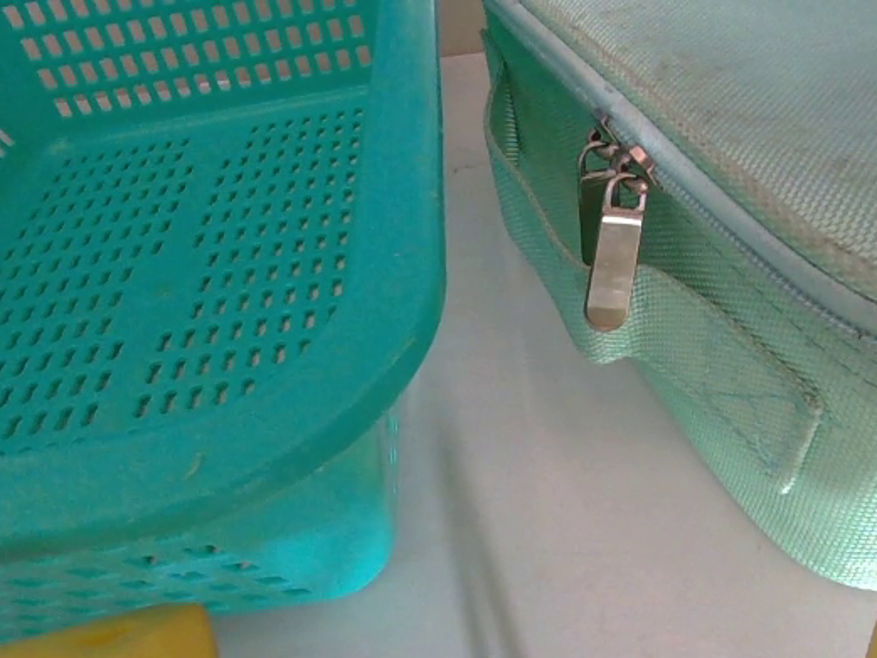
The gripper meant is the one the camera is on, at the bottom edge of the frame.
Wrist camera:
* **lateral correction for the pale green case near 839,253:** right
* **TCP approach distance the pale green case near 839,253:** 3.5 cm
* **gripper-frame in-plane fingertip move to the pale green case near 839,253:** right 4.7 cm; up 4.7 cm
